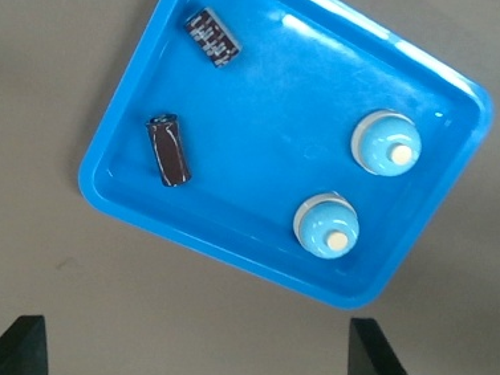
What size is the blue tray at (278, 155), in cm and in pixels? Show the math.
True size ≈ 26.1 cm
Opposite edges: (225, 262), (352, 8)
Apparent size = √((352 - 225)² + (262 - 8)²) = 284 px
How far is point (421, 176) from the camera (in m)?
0.52
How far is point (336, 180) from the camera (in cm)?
52.2
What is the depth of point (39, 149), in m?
0.47
